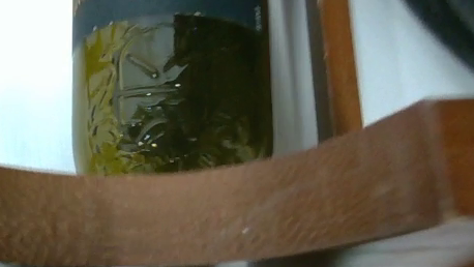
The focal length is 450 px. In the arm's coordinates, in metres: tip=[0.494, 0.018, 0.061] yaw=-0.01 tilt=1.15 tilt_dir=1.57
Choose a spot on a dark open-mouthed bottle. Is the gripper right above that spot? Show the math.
Dark open-mouthed bottle: pixel (172, 87)
Spot straight below the gripper: (179, 250)
Gap right in the image ~ 0.000 m
Gap up in the image ~ 0.033 m
Image right, in the arm's axes = (cos(yaw), sin(yaw)) = (cos(-0.01), sin(-0.01)) = (1.000, -0.010)
Image up, in the arm's axes = (-sin(yaw), cos(yaw)) = (0.010, 1.000)
Move = gap right * image right + gap up * image up = 0.000 * (1.000, -0.010) + 0.033 * (0.010, 1.000) = (0.000, 0.033) m
Goal = tip + move = (0.494, 0.018) + (0.000, 0.033) = (0.494, 0.051) m
Length of the move = sqrt(0.000**2 + 0.033**2) = 0.033 m
Lined up (within 0.02 m)? 0.033 >= 0.02, so no
